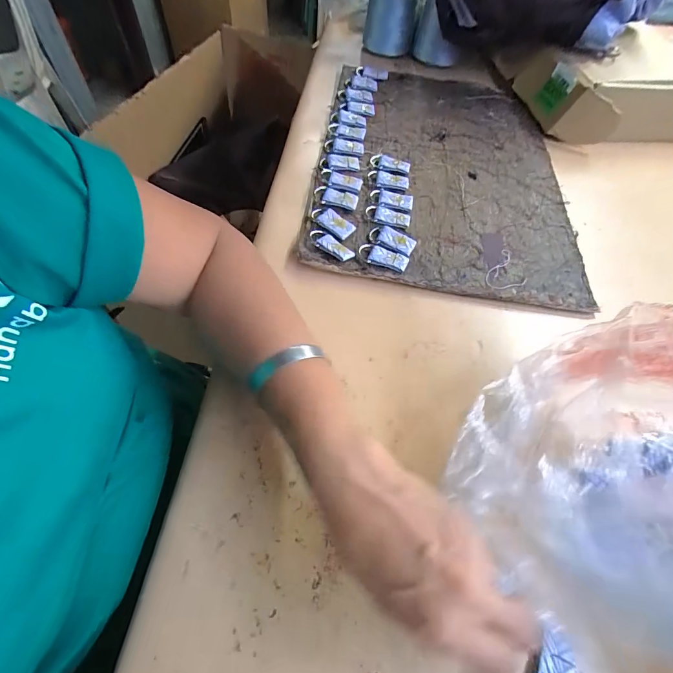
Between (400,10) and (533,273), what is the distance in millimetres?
465

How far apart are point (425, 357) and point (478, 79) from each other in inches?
20.13

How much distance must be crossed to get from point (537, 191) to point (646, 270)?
0.147 meters

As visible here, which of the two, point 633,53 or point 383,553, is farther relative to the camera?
point 633,53

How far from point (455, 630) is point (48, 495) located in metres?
0.205

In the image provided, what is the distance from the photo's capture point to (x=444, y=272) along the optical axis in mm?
361

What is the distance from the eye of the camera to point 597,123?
0.474 meters

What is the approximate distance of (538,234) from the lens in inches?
15.73

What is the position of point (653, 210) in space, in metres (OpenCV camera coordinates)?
(0.385, -0.153, 0.448)

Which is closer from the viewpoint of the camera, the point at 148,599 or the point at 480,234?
the point at 148,599

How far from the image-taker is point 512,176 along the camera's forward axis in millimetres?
452

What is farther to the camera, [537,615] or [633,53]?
[633,53]

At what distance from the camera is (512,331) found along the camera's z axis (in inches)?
13.13

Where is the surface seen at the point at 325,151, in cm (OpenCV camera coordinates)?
(-1.4, -22.9, 45.6)

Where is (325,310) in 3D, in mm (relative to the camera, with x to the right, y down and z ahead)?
(-10, -23, 339)

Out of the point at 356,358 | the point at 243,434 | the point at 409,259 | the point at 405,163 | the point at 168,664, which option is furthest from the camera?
the point at 405,163

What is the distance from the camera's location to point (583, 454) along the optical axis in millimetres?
229

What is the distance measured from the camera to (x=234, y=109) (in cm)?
110.9

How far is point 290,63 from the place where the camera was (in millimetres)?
849

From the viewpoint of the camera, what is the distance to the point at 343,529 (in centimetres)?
18.3

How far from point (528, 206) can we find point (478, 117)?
0.190 meters

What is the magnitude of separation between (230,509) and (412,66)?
0.681 m

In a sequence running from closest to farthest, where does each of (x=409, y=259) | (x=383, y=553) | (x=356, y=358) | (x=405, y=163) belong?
(x=383, y=553), (x=356, y=358), (x=409, y=259), (x=405, y=163)
